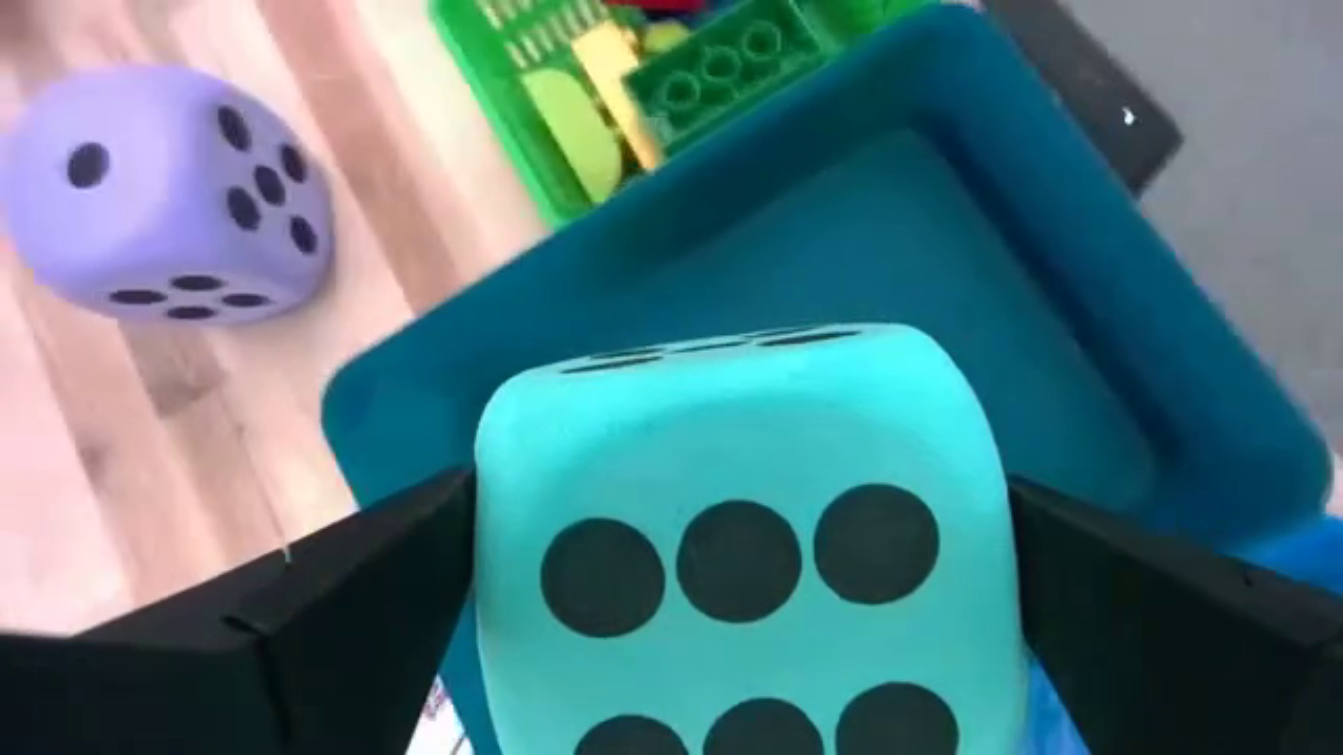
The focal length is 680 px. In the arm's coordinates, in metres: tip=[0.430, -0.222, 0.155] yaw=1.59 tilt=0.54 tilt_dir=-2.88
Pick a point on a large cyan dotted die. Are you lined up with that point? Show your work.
Large cyan dotted die: at (748, 554)
Going straight down, the gripper lands at: (737, 496)
Error right in the image: about 0.002 m
Error up in the image: about -0.007 m
Image right, in the arm's axes = (cos(yaw), sin(yaw)) = (cos(1.59), sin(1.59)) = (-0.019, 1.000)
Image up, in the arm's axes = (-sin(yaw), cos(yaw)) = (-1.000, -0.019)
Move = error right * image right + error up * image up = 0.002 * (-0.019, 1.000) + (-0.007) * (-1.000, -0.019) = (0.007, 0.002) m
New position = tip + move = (0.430, -0.222) + (0.007, 0.002) = (0.437, -0.220) m
Length of the move = sqrt(0.007^2 + 0.002^2) = 0.007 m
Lined up (within 0.02 m)? 0.007 < 0.02, so yes
